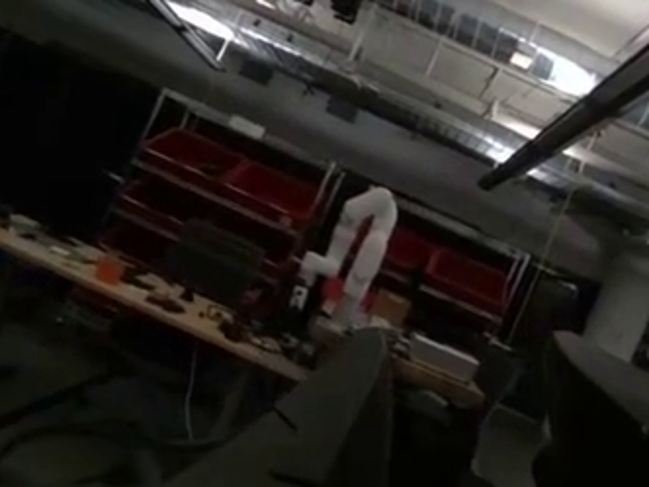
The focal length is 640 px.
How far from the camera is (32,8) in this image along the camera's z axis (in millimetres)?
4821

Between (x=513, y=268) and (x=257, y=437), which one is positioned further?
(x=513, y=268)

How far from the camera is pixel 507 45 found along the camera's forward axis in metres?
3.581

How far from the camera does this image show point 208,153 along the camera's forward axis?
422.6cm

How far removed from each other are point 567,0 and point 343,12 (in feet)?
5.482

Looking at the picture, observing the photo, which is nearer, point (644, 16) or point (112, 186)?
point (644, 16)

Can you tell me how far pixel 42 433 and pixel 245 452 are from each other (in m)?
3.311

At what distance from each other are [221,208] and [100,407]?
4.391 feet

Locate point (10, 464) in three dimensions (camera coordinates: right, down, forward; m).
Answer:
(-1.234, 0.883, 2.696)

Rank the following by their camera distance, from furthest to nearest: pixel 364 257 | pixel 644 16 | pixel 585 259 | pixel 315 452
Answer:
pixel 585 259
pixel 644 16
pixel 364 257
pixel 315 452

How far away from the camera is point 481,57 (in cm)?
390.2

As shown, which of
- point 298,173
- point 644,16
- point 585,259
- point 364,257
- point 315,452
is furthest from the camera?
point 585,259

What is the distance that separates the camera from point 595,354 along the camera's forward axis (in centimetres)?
8.8

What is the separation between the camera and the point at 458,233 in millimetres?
4639

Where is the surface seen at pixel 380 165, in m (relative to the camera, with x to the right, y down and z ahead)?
(0.459, -0.622, 5.048)

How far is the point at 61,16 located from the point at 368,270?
3.495m

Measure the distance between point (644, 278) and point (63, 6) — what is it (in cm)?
492.9

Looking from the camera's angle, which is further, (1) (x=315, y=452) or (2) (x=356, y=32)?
(2) (x=356, y=32)

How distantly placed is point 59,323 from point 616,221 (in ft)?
13.723

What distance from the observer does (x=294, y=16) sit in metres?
4.496

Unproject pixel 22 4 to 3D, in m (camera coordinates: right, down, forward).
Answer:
(-2.098, -1.681, 4.812)

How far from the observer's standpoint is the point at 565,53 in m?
3.393

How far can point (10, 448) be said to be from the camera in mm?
2809
